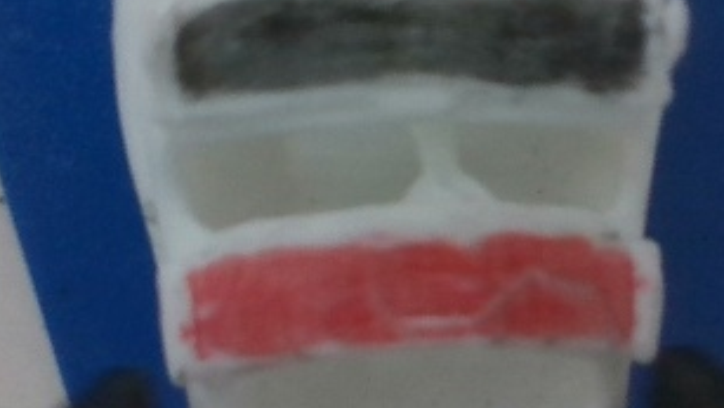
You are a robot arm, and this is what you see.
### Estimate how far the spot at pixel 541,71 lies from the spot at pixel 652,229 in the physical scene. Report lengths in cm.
5.5 cm

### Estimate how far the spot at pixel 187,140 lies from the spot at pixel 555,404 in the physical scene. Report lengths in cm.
3.8 cm

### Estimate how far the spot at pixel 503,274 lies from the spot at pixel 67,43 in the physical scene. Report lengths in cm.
6.5 cm

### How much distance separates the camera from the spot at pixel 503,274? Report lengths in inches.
3.4 in

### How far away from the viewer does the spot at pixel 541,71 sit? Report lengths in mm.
88 mm

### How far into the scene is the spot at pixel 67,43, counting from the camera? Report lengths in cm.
12.6 cm

